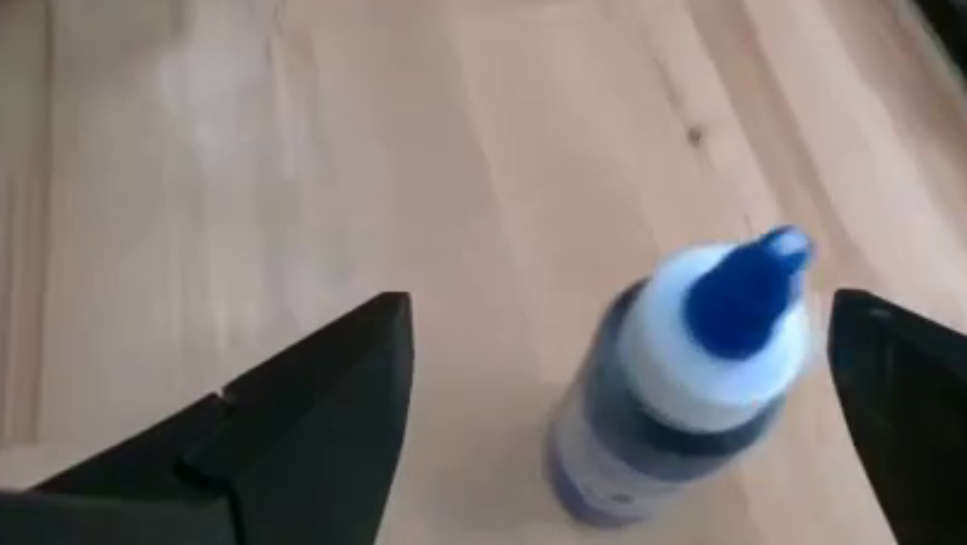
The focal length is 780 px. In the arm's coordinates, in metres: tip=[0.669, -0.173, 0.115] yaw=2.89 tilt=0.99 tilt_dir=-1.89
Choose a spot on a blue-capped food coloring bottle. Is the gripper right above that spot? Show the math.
Blue-capped food coloring bottle: pixel (683, 377)
Going straight down, the gripper lands at: (592, 420)
Gap right in the picture: about 0.010 m
Gap up in the picture: about -0.002 m
Picture right, in the arm's axes = (cos(yaw), sin(yaw)) = (cos(2.89), sin(2.89)) = (-0.969, 0.249)
Picture up, in the arm's axes = (-sin(yaw), cos(yaw)) = (-0.249, -0.969)
Move = gap right * picture right + gap up * picture up = 0.010 * (-0.969, 0.249) + (-0.002) * (-0.249, -0.969) = (-0.009, 0.004) m
Target = tip + move = (0.669, -0.173) + (-0.009, 0.004) = (0.660, -0.169) m
Length of the move = sqrt((-0.009)^2 + 0.004^2) = 0.010 m
Lined up (within 0.02 m)? 0.010 < 0.02, so yes
